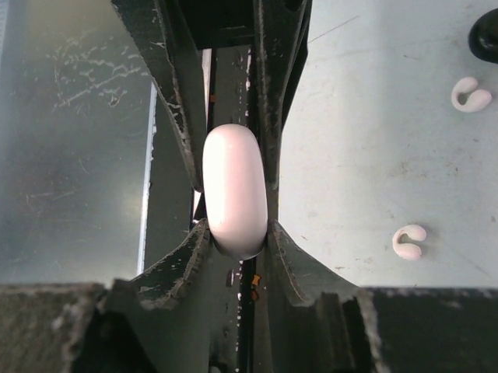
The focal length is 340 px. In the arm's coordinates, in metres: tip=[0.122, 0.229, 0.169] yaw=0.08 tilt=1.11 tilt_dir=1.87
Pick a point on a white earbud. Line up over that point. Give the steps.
White earbud: at (479, 99)
Going straight down, the gripper lands at: (318, 236)
Offset right in the picture ~ 0.128 m
Offset up in the picture ~ 0.098 m
Picture right, in the arm's axes = (cos(yaw), sin(yaw)) = (cos(0.08), sin(0.08)) = (0.997, 0.080)
Picture up, in the arm's axes = (-sin(yaw), cos(yaw)) = (-0.080, 0.997)
Move = offset right * picture right + offset up * picture up = 0.128 * (0.997, 0.080) + 0.098 * (-0.080, 0.997) = (0.120, 0.108) m
Target = tip + move = (0.122, 0.229) + (0.120, 0.108) = (0.242, 0.337) m
Length of the move = sqrt(0.120**2 + 0.108**2) = 0.161 m
Lined up already (within 0.02 m)? 0.161 >= 0.02, so no
